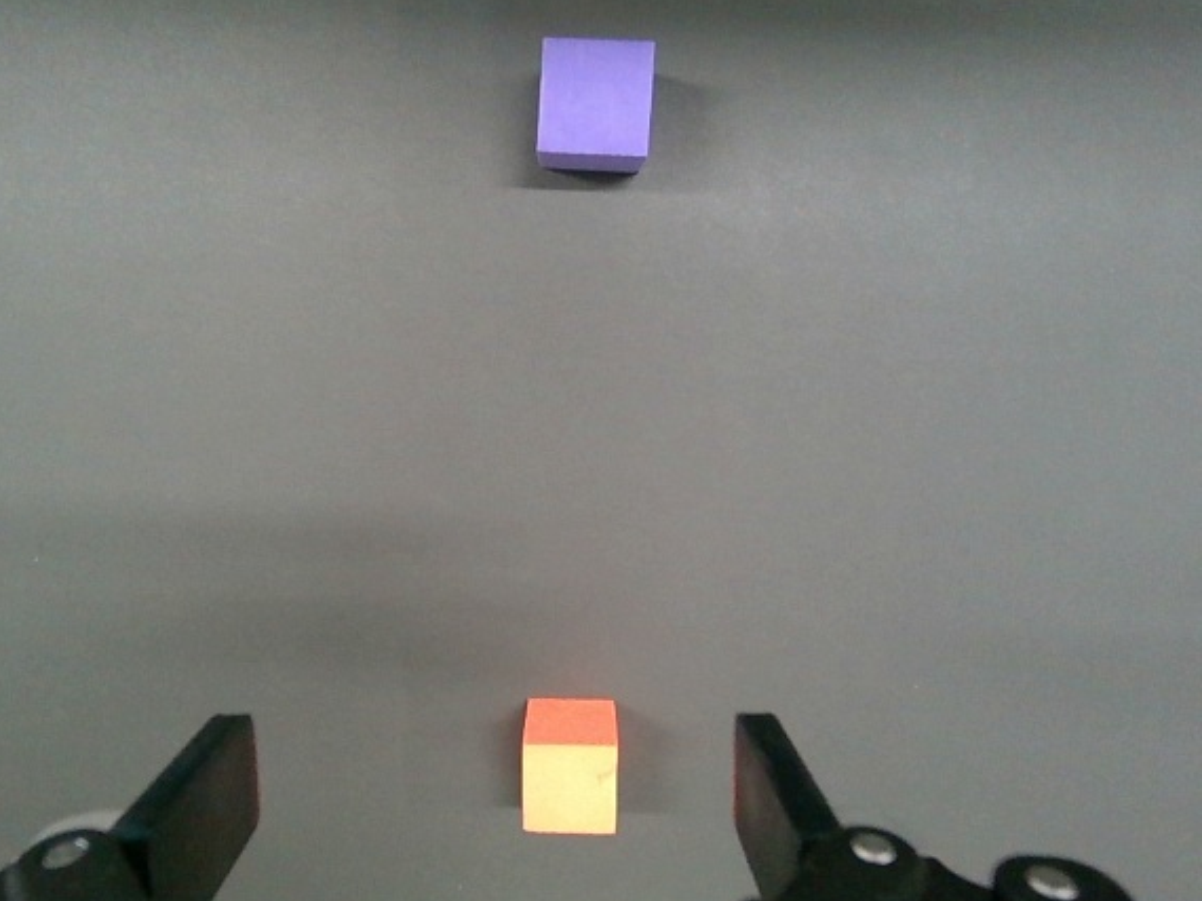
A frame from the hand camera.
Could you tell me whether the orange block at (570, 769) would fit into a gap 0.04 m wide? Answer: No
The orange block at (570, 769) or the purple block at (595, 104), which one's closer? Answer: purple block
